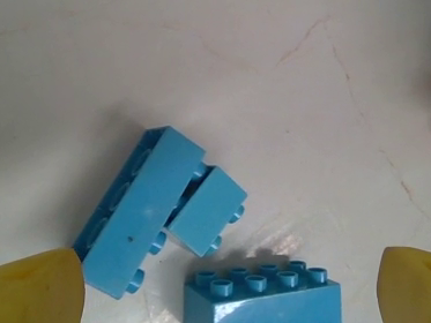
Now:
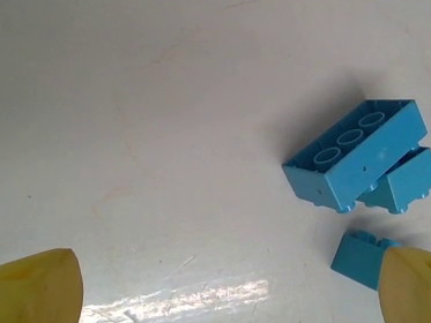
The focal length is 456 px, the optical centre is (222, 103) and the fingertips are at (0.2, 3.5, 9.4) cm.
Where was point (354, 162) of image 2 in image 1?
[112, 237]
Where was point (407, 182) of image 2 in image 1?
[206, 212]
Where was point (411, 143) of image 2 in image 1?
[189, 171]
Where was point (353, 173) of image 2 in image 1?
[116, 252]
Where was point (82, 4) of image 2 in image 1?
out of view
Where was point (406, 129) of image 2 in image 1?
[172, 162]
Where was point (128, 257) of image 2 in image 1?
out of view
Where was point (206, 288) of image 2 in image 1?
out of view
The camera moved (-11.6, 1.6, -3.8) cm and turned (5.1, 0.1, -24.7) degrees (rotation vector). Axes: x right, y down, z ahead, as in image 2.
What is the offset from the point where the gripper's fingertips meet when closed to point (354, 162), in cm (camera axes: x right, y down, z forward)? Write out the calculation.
In image 1: (112, 237)
Lens distortion: small
Corrected for the turn = (112, 237) rotated by (-5.1, -0.1, 24.7) degrees = (53, 220)
Shift in x = 53 - 354 = -301 px
Pixels from centre = 53 - 222 = -169 px
Depth = (focal length * move right - pixels from centre * move ahead) / shift = (456 * (-11.6) - (-169) * (-3.8)) / (-301) = (-5289.6 - 642.2) / (-301) = -5931.8 / (-301) = 19.7 cm
Right of the camera = (x - centre x) * depth / focal length = (354 - 222) * 19.7 / 456 = 5.7 cm
Down from the camera = (y - centre y) * depth / focal length = (162 - 103) * 19.7 / 456 = 2.5 cm
Offset = (right, down, depth) - fingertips = (5.7, 2.5, 19.7) - (0.2, 3.5, 9.4) = (5.5, -1.0, 10.3) cm
Between the fingers? no
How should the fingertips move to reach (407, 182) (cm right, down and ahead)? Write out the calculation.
In image 1: (206, 212)
Lens distortion: small
Corrected for the turn = (206, 212) rotated by (-5.1, -0.1, 24.7) degrees = (151, 237)
Shift in x = 151 - 407 = -256 px
Pixels from centre = 151 - 222 = -71 px
Depth = (focal length * move right - pixels from centre * move ahead) / shift = (456 * (-11.6) - (-71) * (-3.8)) / (-256) = (-5289.6 - 269.8) / (-256) = -5559.4 / (-256) = 21.7 cm
Right of the camera = (x - centre x) * depth / focal length = (407 - 222) * 21.7 / 456 = 8.8 cm
Down from the camera = (y - centre y) * depth / focal length = (182 - 103) * 21.7 / 456 = 3.8 cm
Offset = (right, down, depth) - fingertips = (8.8, 3.8, 21.7) - (0.2, 3.5, 9.4) = (8.6, 0.3, 12.3) cm
Between the fingers? no
